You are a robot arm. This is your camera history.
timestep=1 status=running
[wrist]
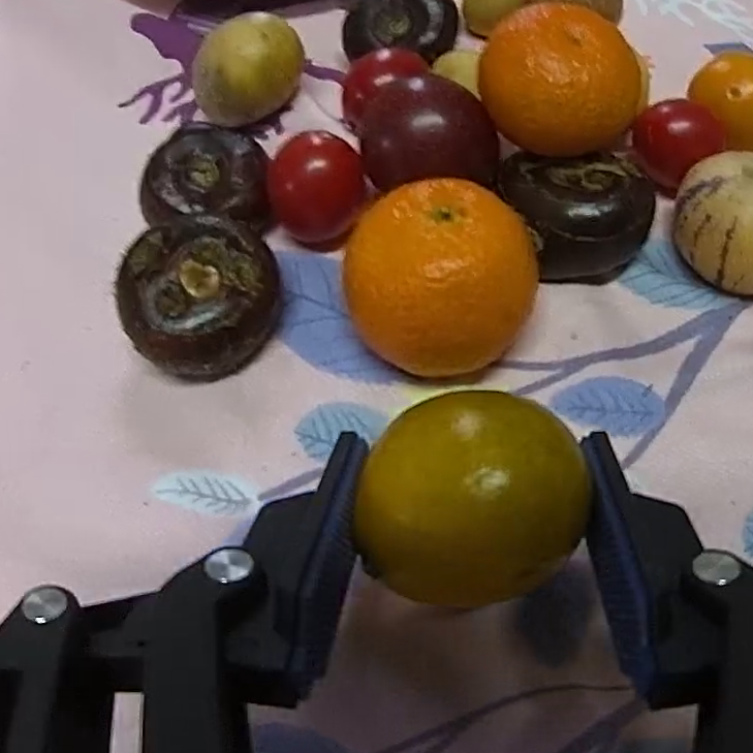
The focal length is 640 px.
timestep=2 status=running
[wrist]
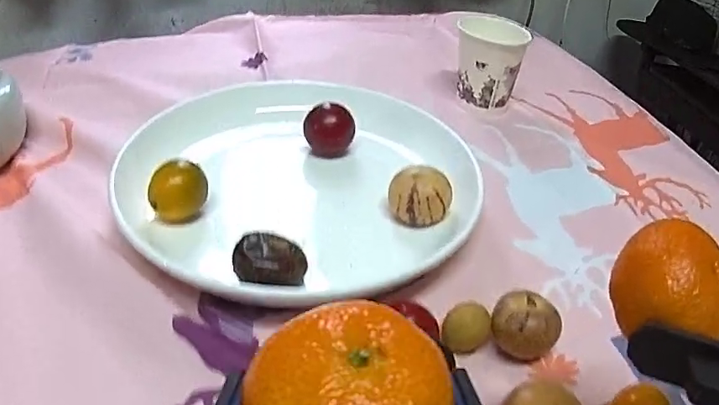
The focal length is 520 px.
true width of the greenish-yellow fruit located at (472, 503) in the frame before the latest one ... 0.038 meters
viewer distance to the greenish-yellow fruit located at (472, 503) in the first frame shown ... 0.092 meters
